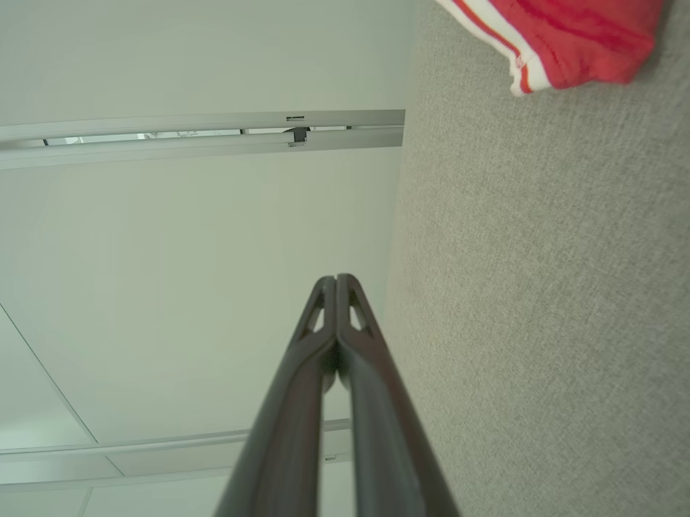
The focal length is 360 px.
- For this image, determine the depth of point (x=151, y=344). Report lengths in centimetres. Return JSON.
- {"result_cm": 88.5}
- Estimate depth: the garment seen at (x=569, y=40). Report lengths in centimetres. Return JSON.
- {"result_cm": 13.2}
- am i right that point (x=375, y=80) is further from camera than point (x=578, y=199)
Return JSON.
- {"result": true}
